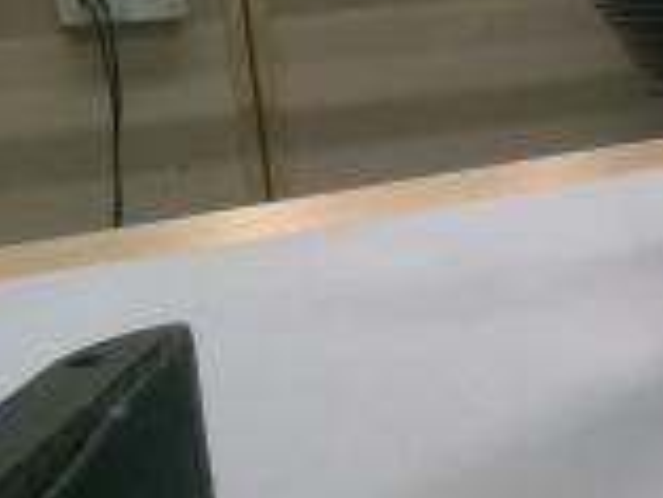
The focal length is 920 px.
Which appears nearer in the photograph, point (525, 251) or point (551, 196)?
point (525, 251)

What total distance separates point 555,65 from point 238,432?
4.869 ft

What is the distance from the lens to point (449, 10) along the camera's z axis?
61.99 inches

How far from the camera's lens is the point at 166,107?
1.501 metres

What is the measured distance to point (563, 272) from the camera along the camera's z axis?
14.97 inches

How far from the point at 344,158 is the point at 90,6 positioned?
1.500ft

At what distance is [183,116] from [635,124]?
0.851 meters

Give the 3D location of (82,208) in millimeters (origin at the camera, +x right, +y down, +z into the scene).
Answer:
(-362, -58, 1516)

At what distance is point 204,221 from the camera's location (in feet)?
1.733

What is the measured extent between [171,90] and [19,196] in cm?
26.6

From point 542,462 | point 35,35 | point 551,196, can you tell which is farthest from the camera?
point 35,35

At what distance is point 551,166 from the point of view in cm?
57.0

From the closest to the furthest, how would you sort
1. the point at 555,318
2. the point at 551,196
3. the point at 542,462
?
the point at 542,462 → the point at 555,318 → the point at 551,196

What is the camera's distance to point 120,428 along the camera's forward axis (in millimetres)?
81

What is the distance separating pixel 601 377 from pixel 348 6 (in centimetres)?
130.9

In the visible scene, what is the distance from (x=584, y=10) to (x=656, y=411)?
1480 mm

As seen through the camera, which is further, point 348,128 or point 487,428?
point 348,128

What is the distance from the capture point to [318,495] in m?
0.265

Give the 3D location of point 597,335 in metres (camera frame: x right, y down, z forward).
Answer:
(0.099, 0.032, 0.330)

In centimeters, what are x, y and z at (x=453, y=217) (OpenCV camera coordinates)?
(6.0, -1.5, 44.5)

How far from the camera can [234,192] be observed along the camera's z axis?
158.7 centimetres

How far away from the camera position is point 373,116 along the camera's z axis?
63.67 inches

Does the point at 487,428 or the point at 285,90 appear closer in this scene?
the point at 487,428
